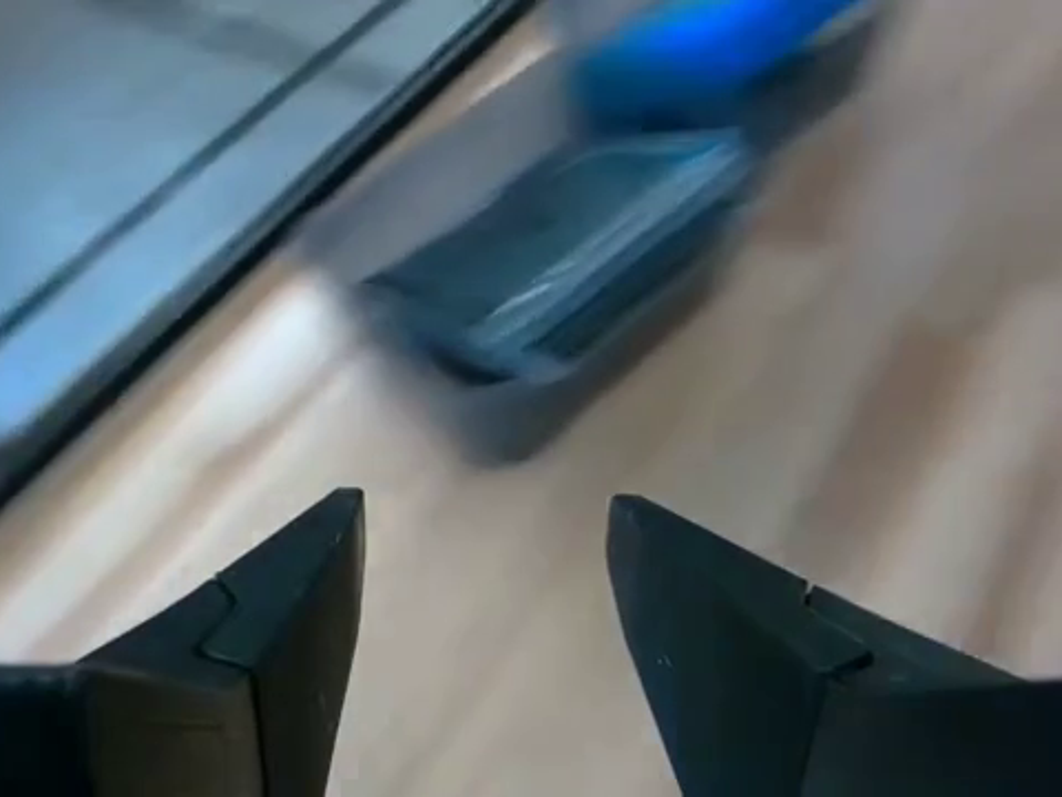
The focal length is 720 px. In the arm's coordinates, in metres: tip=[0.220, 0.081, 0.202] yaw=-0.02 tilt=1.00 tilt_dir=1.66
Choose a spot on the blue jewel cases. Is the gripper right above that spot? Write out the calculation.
Blue jewel cases: at (711, 34)
Spot straight below the gripper: (550, 772)
Error right in the picture ≈ 0.118 m
Error up in the picture ≈ 0.330 m
Picture right, in the arm's axes = (cos(yaw), sin(yaw)) = (cos(-0.02), sin(-0.02)) = (1.000, -0.020)
Picture up, in the arm's axes = (-sin(yaw), cos(yaw)) = (0.020, 1.000)
Move = error right × picture right + error up × picture up = 0.118 × (1.000, -0.020) + 0.330 × (0.020, 1.000) = (0.125, 0.328) m
Target = tip + move = (0.220, 0.081) + (0.125, 0.328) = (0.345, 0.409) m
Distance to move = √(0.125² + 0.328²) = 0.351 m
Lined up (within 0.02 m)? 0.351 ≥ 0.02, so no
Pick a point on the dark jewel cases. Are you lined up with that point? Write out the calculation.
Dark jewel cases: at (591, 204)
Spot straight below the gripper: (550, 772)
Error right in the picture ≈ 0.043 m
Error up in the picture ≈ 0.223 m
Picture right, in the arm's axes = (cos(yaw), sin(yaw)) = (cos(-0.02), sin(-0.02)) = (1.000, -0.020)
Picture up, in the arm's axes = (-sin(yaw), cos(yaw)) = (0.020, 1.000)
Move = error right × picture right + error up × picture up = 0.043 × (1.000, -0.020) + 0.223 × (0.020, 1.000) = (0.047, 0.222) m
Target = tip + move = (0.220, 0.081) + (0.047, 0.222) = (0.267, 0.303) m
Distance to move = √(0.047² + 0.222²) = 0.227 m
Lined up (within 0.02 m)? 0.227 ≥ 0.02, so no
